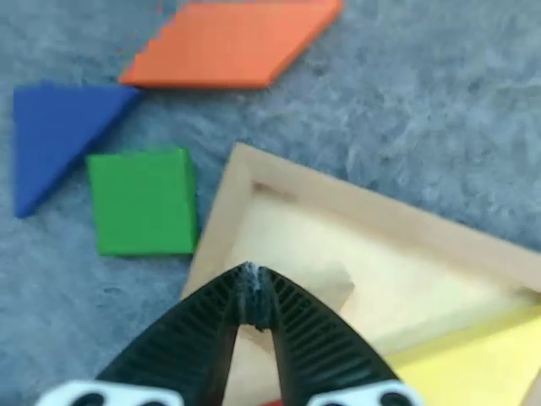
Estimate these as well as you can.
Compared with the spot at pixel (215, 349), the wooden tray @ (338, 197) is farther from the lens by 3.0 cm.
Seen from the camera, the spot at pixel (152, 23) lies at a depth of 13.0 cm.
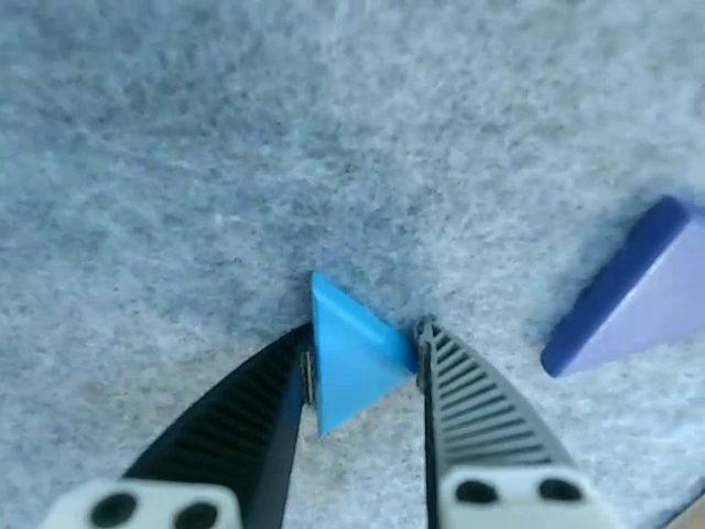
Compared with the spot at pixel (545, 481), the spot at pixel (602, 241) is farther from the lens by 2.2 cm.
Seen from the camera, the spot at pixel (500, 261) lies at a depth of 10.0 cm.
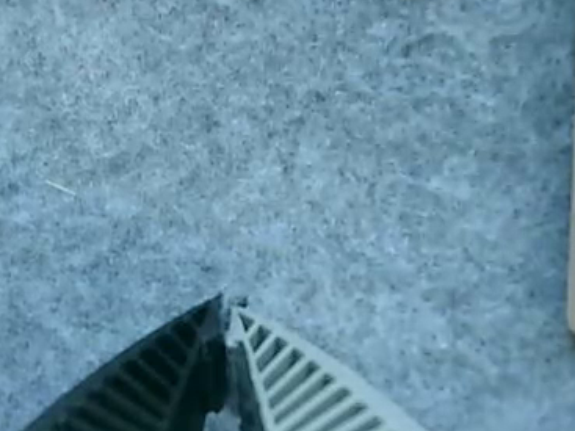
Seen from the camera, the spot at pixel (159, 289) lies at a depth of 13.3 cm.
